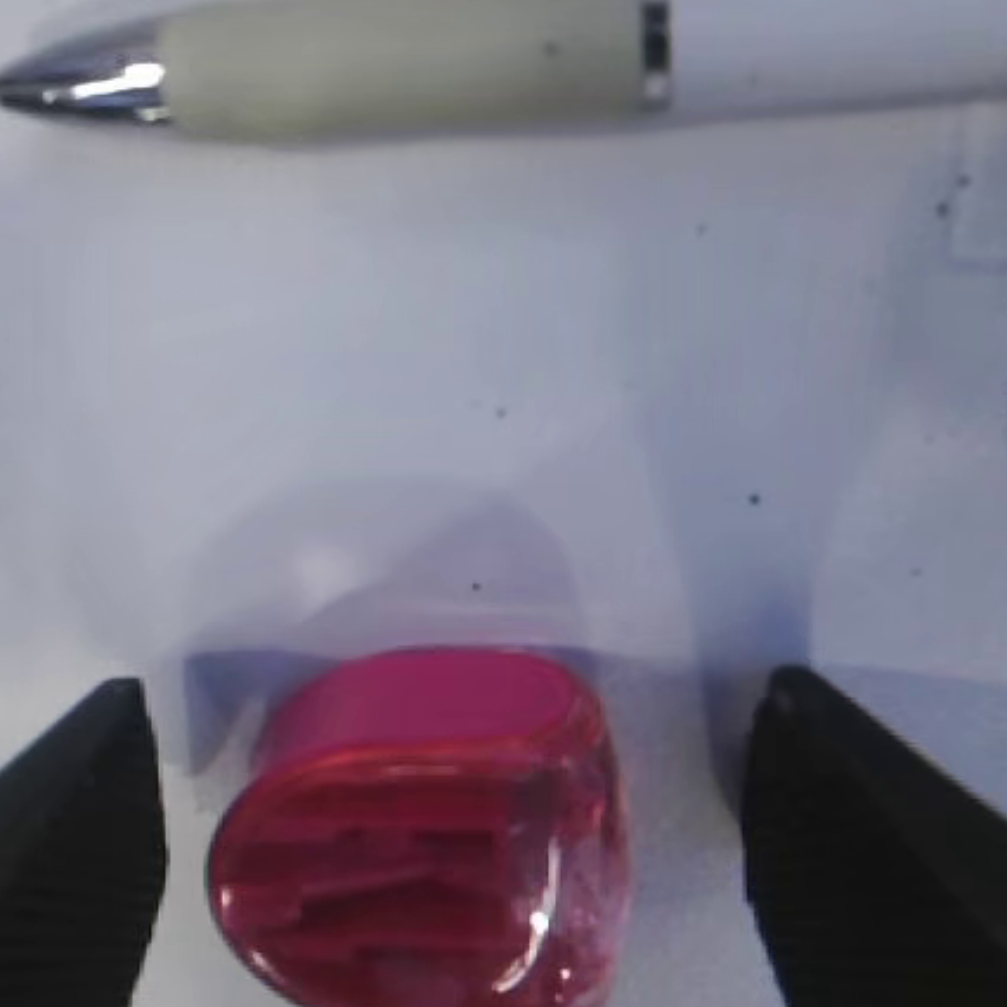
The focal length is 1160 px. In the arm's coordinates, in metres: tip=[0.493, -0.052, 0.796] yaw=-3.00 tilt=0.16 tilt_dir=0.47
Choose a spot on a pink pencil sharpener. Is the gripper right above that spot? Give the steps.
Pink pencil sharpener: pixel (421, 854)
Where the gripper would land: (447, 706)
Error right in the image ≈ 0.000 m
Error up in the image ≈ -0.006 m
Image right, in the arm's axes = (cos(yaw), sin(yaw)) = (cos(-3.00), sin(-3.00)) = (-0.990, -0.141)
Image up, in the arm's axes = (-sin(yaw), cos(yaw)) = (0.141, -0.990)
Move = error right × image right + error up × image up = 0.000 × (-0.990, -0.141) + (-0.006) × (0.141, -0.990) = (-0.001, 0.006) m
Target = tip + move = (0.493, -0.052) + (-0.001, 0.006) = (0.492, -0.046) m
Distance to move = √((-0.001)² + 0.006²) = 0.006 m
Lined up (within 0.02 m)? 0.006 < 0.02, so yes
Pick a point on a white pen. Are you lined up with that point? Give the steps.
White pen: pixel (596, 48)
Where the gripper would land: (447, 706)
Error right in the image ≈ 0.011 m
Error up in the image ≈ 0.065 m
Image right, in the arm's axes = (cos(yaw), sin(yaw)) = (cos(-3.00), sin(-3.00)) = (-0.990, -0.141)
Image up, in the arm's axes = (-sin(yaw), cos(yaw)) = (0.141, -0.990)
Move = error right × image right + error up × image up = 0.011 × (-0.990, -0.141) + 0.065 × (0.141, -0.990) = (-0.002, -0.066) m
Target = tip + move = (0.493, -0.052) + (-0.002, -0.066) = (0.491, -0.118) m
Distance to move = √((-0.002)² + (-0.066)²) = 0.066 m
Lined up (within 0.02 m)? 0.066 ≥ 0.02, so no
